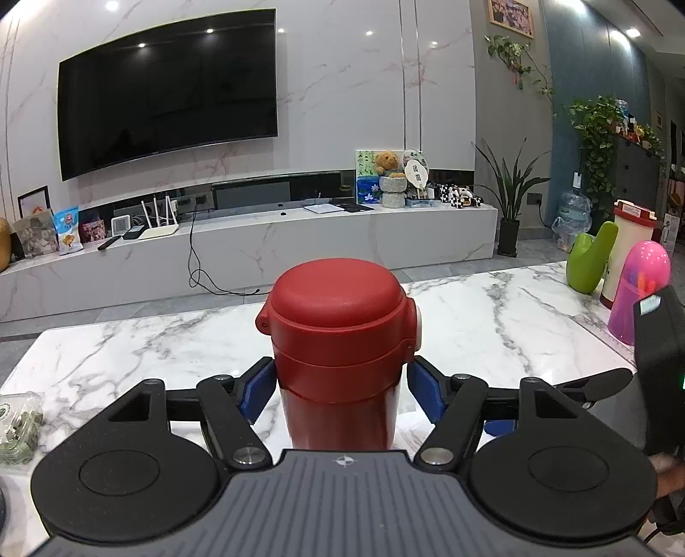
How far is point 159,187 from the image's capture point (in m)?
1.399

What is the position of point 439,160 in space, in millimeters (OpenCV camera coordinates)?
(562, -742, 1727)

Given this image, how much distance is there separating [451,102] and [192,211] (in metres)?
1.585

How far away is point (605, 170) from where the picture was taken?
1.814 m

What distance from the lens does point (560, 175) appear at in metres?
1.956

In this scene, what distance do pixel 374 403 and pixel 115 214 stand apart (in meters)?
1.825

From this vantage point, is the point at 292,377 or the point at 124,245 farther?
the point at 124,245

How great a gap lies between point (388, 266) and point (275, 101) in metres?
1.001

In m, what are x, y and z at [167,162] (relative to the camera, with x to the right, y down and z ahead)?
(-0.896, -0.631, 1.360)

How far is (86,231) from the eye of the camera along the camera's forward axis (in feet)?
4.371

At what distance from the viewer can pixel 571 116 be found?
173.2cm

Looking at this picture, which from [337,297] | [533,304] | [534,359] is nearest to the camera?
[337,297]

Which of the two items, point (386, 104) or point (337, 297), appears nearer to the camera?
point (337, 297)

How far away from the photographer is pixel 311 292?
0.383ft

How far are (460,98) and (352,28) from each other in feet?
2.487

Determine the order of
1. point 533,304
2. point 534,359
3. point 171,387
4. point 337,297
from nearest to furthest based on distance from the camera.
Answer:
1. point 337,297
2. point 171,387
3. point 534,359
4. point 533,304

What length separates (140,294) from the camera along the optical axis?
1.337 meters

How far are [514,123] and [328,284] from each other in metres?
2.258

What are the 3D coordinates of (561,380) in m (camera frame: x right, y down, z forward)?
(0.255, 0.110, 0.299)

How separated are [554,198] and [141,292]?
9.214 ft

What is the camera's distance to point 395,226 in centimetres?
154.9

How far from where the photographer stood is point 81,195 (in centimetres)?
126.5

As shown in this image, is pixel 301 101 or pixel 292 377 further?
pixel 301 101
